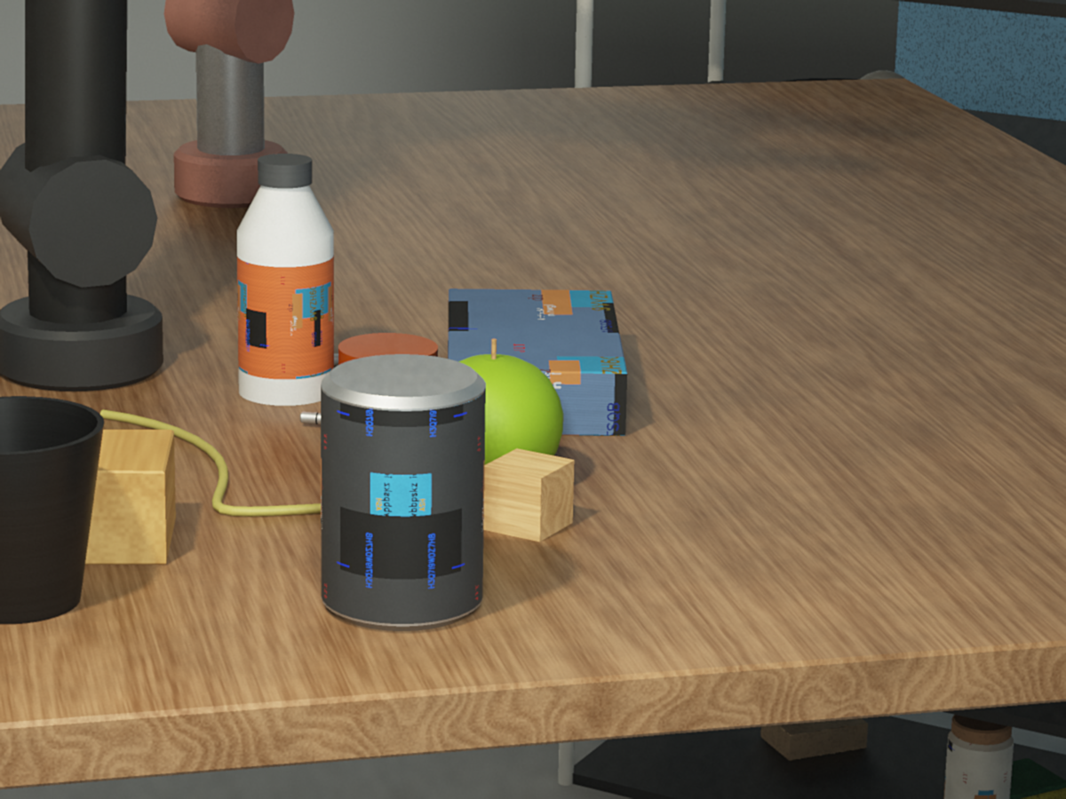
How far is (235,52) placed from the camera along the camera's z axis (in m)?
2.029

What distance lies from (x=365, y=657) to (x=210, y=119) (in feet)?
2.805

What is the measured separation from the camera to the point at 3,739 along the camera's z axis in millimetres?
1200

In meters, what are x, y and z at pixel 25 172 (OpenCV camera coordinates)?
(-0.285, -0.127, 1.633)

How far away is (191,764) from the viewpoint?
48.16 inches

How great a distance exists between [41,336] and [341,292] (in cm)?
27.2

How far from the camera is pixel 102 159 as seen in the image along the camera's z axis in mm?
1608

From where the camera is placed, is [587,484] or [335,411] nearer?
[335,411]

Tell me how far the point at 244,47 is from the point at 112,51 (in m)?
0.420

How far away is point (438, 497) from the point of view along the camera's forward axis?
1.285 m

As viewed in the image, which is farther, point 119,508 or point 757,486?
point 757,486

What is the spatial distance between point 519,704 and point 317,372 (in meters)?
0.415

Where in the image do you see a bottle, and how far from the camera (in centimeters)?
(284,287), 159.9 centimeters

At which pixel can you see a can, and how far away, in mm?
[402,491], 1280 mm

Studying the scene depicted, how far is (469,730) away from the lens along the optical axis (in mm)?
1249

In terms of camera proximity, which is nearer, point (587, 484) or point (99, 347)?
point (587, 484)

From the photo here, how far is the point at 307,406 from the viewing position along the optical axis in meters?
1.619

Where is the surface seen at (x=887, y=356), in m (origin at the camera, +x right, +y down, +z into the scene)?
(0.211, -0.026, 1.735)

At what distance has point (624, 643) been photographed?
1.296 meters
